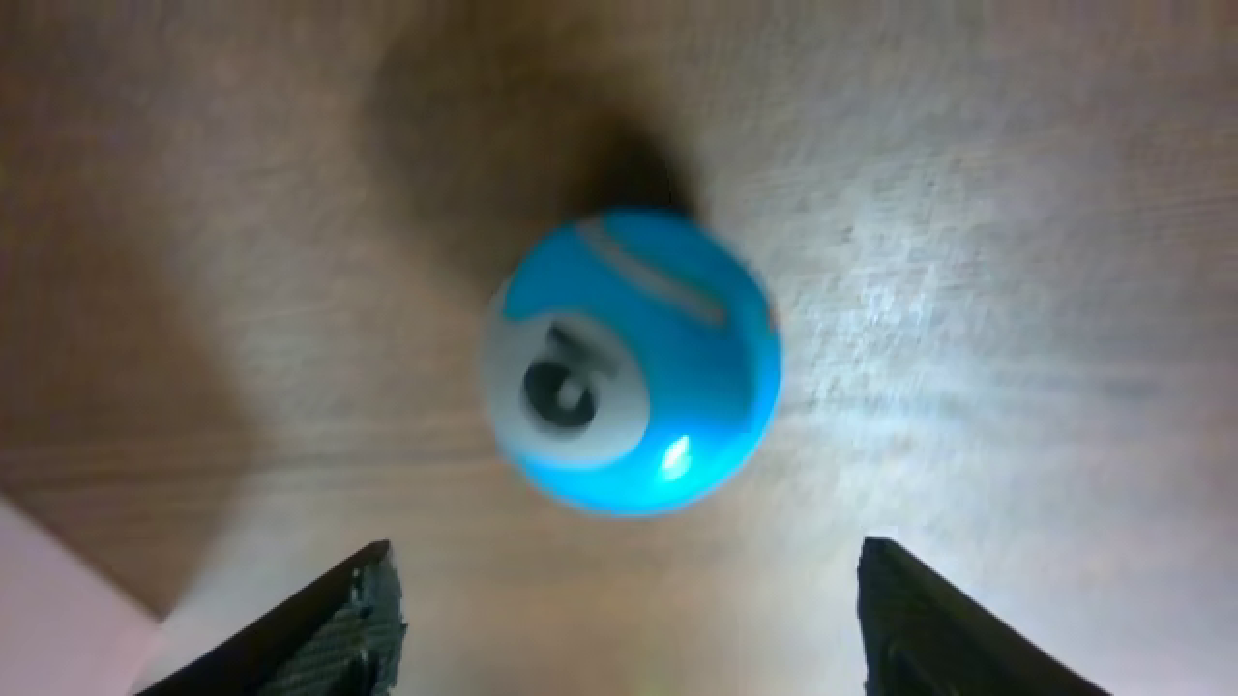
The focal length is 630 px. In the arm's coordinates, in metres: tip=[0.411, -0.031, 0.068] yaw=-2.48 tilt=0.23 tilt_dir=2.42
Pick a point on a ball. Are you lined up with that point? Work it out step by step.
Ball: pixel (633, 362)
Going straight down, the gripper lands at: (608, 482)
Error right in the image ≈ 0.004 m
Error up in the image ≈ 0.021 m
Image right, in the arm's axes = (cos(yaw), sin(yaw)) = (cos(-2.48), sin(-2.48)) = (-0.789, -0.614)
Image up, in the arm's axes = (-sin(yaw), cos(yaw)) = (0.614, -0.789)
Move = error right × image right + error up × image up = 0.004 × (-0.789, -0.614) + 0.021 × (0.614, -0.789) = (0.010, -0.019) m
Goal = tip + move = (0.411, -0.031) + (0.010, -0.019) = (0.421, -0.050) m
Distance to move = √(0.010² + (-0.019)²) = 0.021 m
Lined up (within 0.02 m)? 0.021 ≥ 0.02, so no
